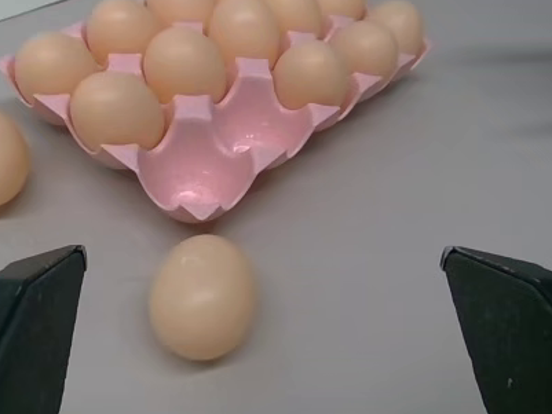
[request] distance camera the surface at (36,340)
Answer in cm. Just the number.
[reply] 7.1
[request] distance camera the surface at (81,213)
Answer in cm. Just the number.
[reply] 22.7
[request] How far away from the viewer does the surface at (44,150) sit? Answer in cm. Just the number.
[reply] 25.0
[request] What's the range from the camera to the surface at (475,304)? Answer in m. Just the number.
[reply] 0.096
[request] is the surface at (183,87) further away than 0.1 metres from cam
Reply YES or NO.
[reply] YES
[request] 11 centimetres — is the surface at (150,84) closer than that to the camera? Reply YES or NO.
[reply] NO
